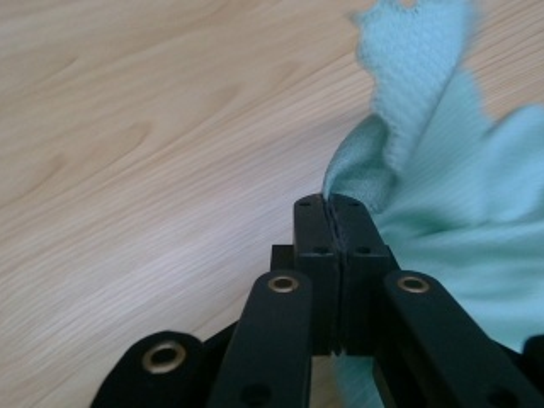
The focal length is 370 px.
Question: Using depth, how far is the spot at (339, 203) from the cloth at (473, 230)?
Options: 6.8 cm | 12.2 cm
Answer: 6.8 cm

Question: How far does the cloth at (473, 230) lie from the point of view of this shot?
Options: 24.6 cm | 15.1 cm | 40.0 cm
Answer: 15.1 cm

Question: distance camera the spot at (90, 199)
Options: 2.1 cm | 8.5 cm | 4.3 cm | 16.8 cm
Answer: 16.8 cm

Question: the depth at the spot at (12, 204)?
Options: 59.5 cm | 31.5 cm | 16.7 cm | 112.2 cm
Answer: 16.7 cm

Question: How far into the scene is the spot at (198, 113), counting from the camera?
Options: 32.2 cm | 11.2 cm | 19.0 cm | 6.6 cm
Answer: 19.0 cm

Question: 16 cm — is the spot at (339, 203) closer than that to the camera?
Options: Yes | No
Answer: Yes

